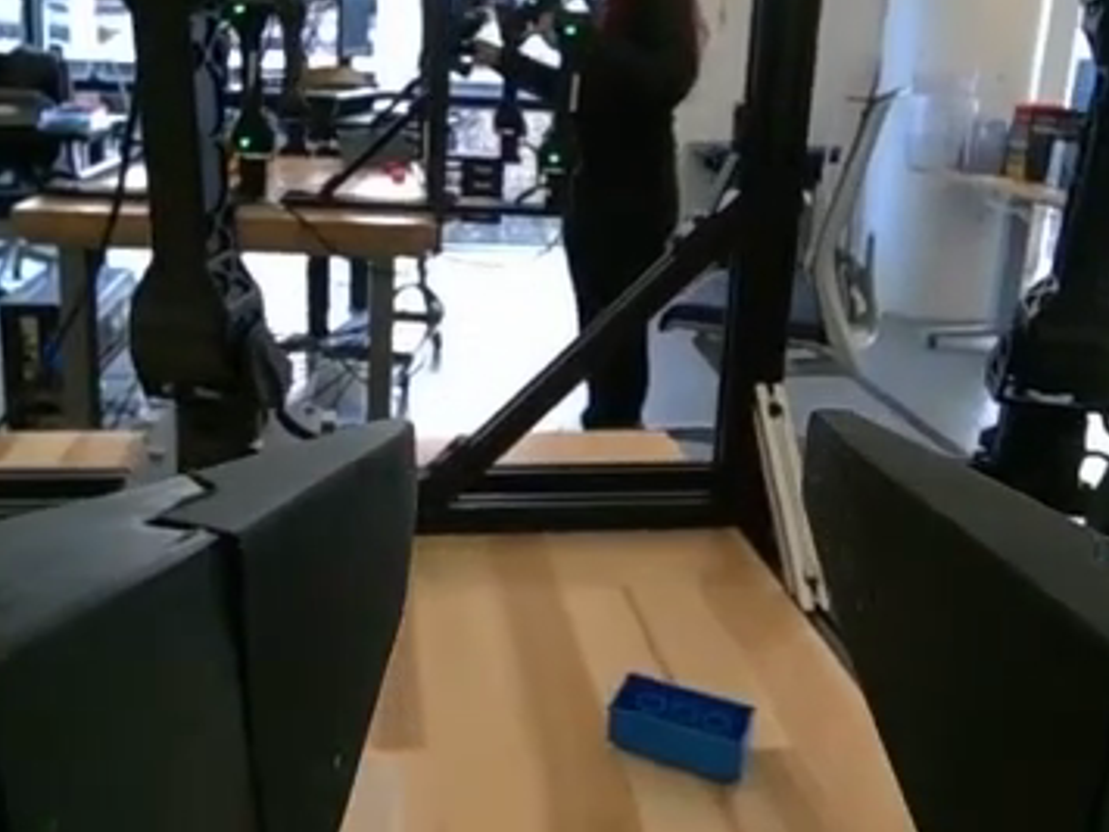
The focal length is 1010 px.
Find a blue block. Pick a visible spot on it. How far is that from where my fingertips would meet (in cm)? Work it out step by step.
Where the fingertips would meet: at (608, 460), depth ≈ 11.0 cm
Blue block: at (680, 727), depth ≈ 47.5 cm
Forward = object depth - fingertip depth = 47.5 - 11.0 = 36.5 cm
Right of the fingertips ≈ 6.8 cm
Down from the fingertips ≈ 19.1 cm
Total distance = √(forward² + right² + down²) = √(36.5² + 6.8² + 19.1²) = 41.8 cm
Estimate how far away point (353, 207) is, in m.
2.048
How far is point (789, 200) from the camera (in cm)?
67.8
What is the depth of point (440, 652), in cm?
56.2
